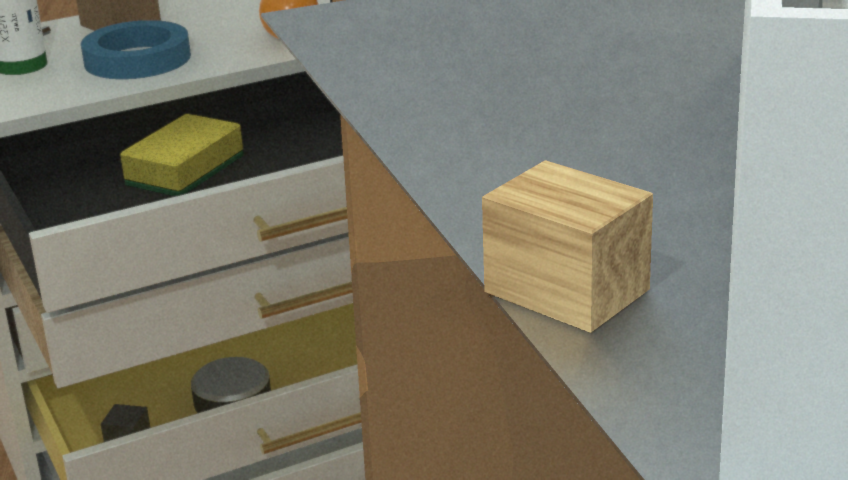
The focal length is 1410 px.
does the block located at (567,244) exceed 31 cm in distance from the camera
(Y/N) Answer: Y
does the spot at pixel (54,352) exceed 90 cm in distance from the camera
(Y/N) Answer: Y
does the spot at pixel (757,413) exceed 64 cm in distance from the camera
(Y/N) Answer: N
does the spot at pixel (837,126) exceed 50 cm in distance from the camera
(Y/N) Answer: N
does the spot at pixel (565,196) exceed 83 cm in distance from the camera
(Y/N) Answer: N
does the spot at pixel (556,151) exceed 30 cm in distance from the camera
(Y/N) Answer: Y
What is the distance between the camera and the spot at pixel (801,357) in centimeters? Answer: The camera is separated from the spot at pixel (801,357) by 32.6 cm.
